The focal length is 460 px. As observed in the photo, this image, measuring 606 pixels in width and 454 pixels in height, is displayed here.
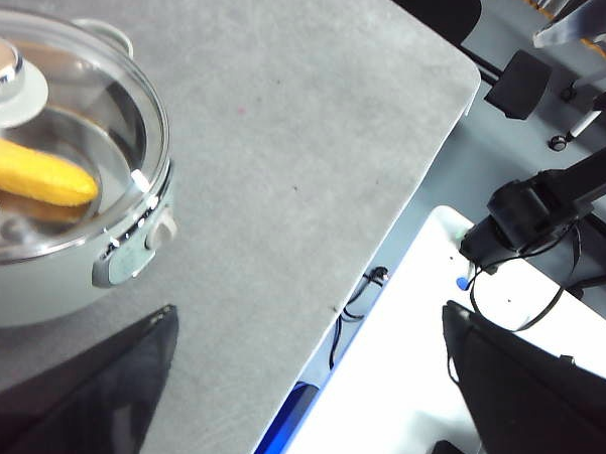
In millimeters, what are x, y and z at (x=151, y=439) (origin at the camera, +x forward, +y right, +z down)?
(393, -128, 181)

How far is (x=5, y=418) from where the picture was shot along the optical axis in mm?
70

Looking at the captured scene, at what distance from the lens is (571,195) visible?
0.51 m

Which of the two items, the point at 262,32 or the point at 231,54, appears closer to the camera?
the point at 231,54

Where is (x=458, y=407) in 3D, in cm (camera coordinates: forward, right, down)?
(51.2, 17.3, 20.2)

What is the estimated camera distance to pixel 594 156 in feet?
1.67

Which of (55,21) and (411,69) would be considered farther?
(411,69)

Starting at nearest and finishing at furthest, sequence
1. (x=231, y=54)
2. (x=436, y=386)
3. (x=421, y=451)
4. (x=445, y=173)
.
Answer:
(x=421, y=451)
(x=436, y=386)
(x=231, y=54)
(x=445, y=173)

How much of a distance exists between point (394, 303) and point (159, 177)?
317mm

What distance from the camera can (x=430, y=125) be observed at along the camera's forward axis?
2.421 ft

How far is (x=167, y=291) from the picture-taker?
1.517 ft

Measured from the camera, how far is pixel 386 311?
0.54 m

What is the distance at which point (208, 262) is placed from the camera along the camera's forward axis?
0.49 metres

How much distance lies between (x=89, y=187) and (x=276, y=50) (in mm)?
416

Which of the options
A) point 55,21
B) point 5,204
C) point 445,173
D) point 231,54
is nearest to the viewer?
point 5,204

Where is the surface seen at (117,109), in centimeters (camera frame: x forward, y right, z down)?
(43.7, -17.5, -11.2)

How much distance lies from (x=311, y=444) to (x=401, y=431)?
10.1 cm

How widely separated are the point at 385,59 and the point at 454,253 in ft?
1.22

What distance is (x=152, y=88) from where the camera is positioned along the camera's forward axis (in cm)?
40.7

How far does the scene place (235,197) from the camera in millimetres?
545

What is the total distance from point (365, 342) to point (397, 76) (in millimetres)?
477

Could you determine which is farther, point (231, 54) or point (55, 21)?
point (231, 54)
